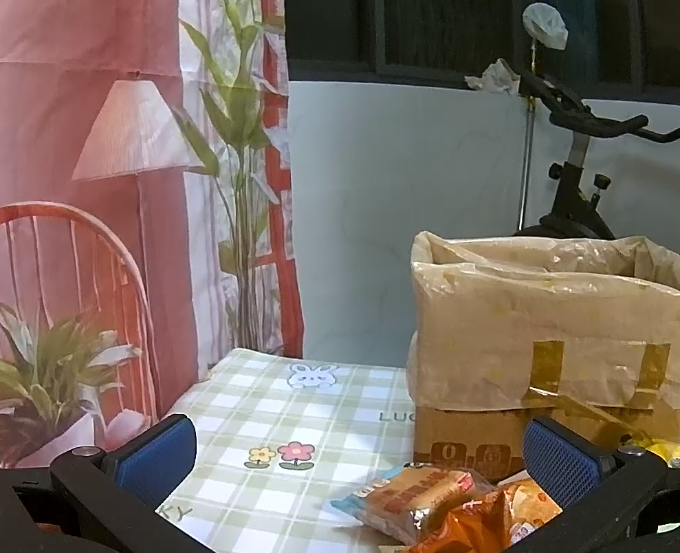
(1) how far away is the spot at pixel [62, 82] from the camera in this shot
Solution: 45.8 centimetres
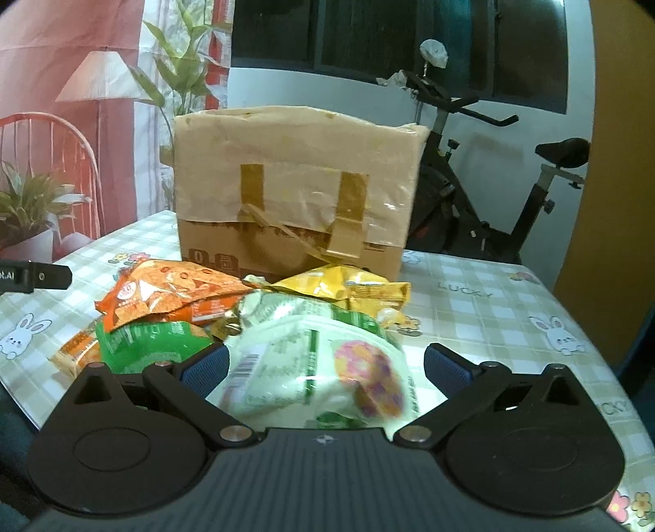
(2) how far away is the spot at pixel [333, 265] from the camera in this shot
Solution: 29.4 centimetres
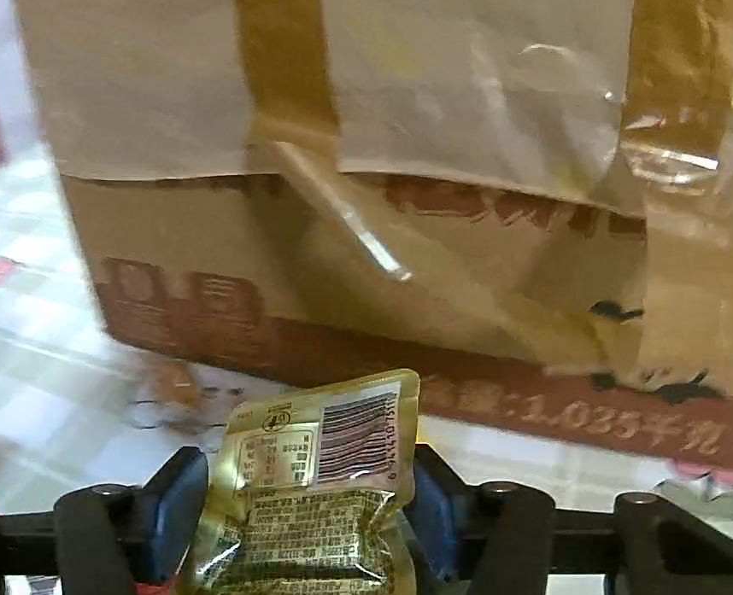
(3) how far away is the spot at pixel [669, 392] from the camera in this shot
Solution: 19.1 centimetres
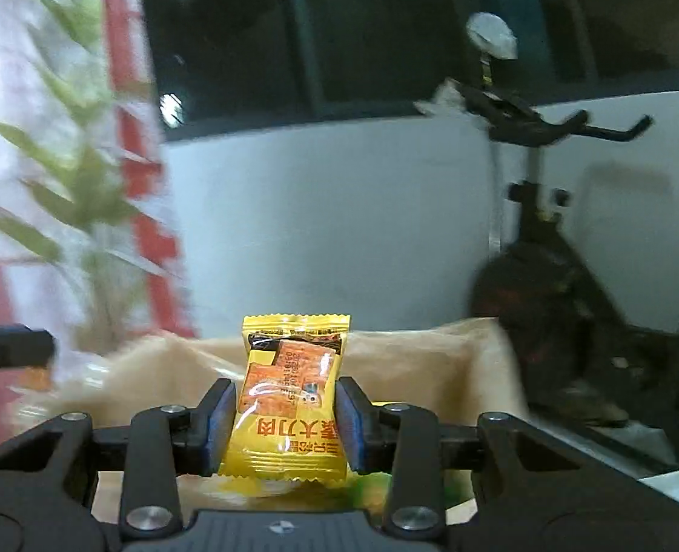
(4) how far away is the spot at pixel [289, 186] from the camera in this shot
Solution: 125.5 centimetres
